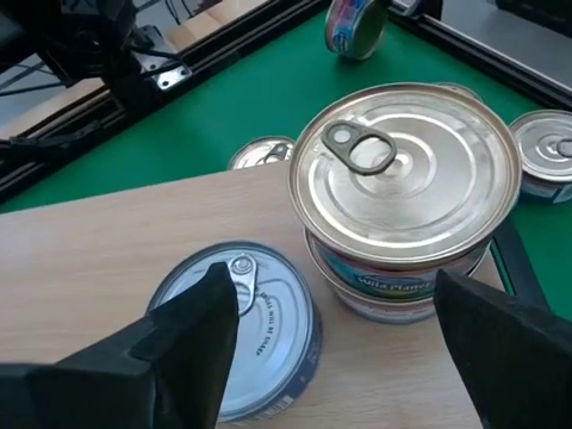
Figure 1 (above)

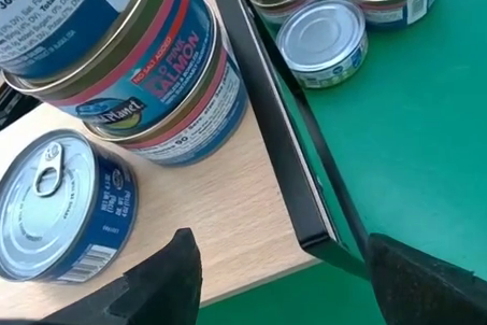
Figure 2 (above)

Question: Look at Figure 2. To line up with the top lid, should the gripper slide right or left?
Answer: Left.

